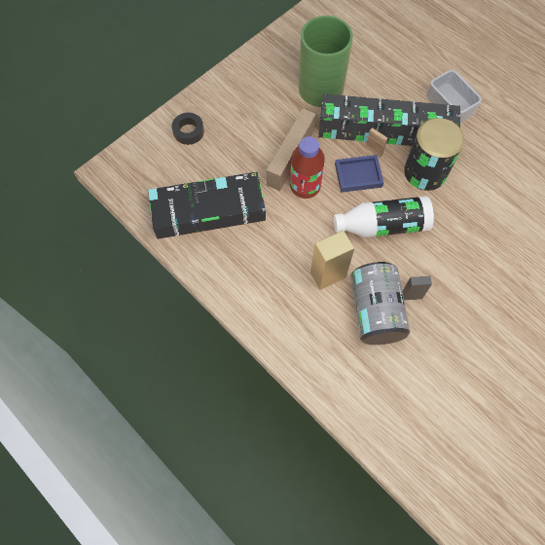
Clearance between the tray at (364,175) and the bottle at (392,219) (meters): 0.04 meters
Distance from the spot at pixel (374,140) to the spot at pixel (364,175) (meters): 0.06 meters
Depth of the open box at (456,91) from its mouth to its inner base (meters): 0.03 meters
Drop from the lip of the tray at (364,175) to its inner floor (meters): 0.01 meters
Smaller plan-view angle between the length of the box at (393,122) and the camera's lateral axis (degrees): 6°
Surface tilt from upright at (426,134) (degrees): 90°
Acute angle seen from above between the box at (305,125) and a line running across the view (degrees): 63°
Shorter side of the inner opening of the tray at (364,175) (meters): 0.05 meters
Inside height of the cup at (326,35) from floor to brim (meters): 0.13 meters
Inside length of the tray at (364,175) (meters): 0.06 meters
